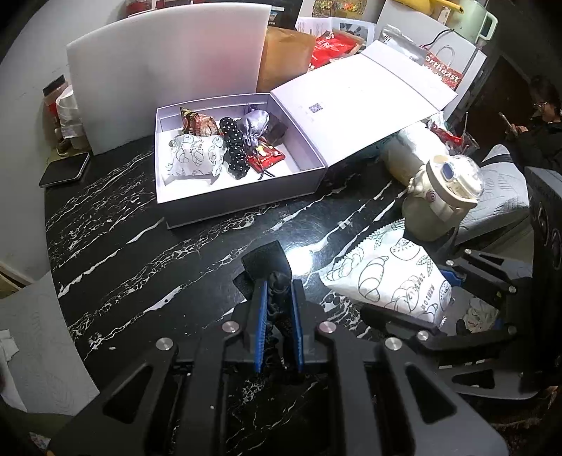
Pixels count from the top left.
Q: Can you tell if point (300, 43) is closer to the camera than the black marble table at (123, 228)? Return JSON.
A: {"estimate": false}
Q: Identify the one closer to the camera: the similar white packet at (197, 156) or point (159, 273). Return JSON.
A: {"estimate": "point (159, 273)"}
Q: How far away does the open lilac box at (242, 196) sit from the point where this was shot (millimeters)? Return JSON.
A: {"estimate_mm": 303}
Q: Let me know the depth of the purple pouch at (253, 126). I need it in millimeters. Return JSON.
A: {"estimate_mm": 348}
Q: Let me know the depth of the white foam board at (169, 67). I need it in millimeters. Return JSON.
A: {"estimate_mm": 274}
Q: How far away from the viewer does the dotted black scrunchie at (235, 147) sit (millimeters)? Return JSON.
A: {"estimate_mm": 342}
